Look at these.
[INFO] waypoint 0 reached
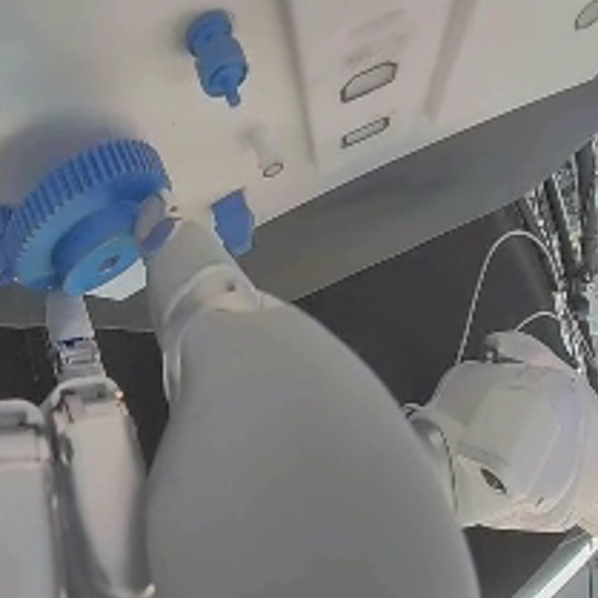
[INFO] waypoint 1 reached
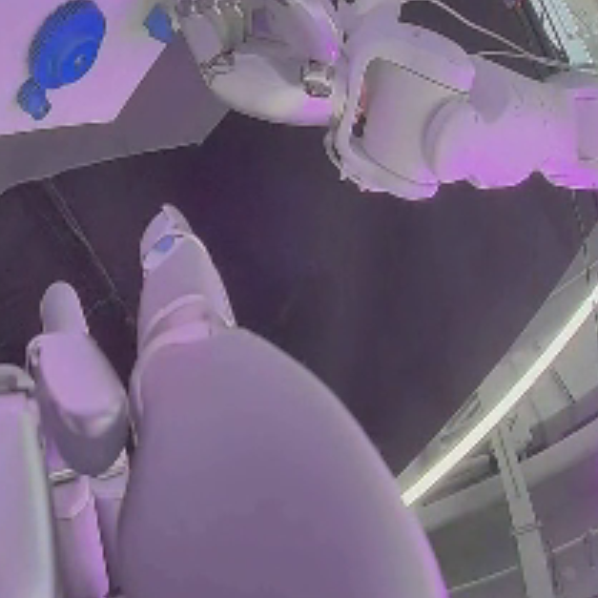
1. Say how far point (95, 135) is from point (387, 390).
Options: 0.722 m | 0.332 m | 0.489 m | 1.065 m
1.065 m
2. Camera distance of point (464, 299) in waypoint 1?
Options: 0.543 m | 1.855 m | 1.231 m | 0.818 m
1.231 m
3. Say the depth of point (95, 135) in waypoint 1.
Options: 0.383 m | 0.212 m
0.383 m
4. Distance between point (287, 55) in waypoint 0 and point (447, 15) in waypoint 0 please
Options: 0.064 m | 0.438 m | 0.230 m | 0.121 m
0.064 m
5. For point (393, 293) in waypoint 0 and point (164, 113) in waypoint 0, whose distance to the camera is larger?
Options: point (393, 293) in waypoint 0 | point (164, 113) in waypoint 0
point (393, 293) in waypoint 0
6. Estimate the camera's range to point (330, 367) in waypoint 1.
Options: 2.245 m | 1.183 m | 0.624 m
1.183 m
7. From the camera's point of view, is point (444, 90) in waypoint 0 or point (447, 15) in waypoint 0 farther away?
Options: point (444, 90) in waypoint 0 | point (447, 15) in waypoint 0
point (444, 90) in waypoint 0
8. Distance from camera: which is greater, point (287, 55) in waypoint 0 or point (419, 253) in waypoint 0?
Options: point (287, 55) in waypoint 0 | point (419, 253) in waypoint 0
point (419, 253) in waypoint 0
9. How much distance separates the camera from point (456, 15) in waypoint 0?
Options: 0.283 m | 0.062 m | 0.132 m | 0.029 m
0.132 m
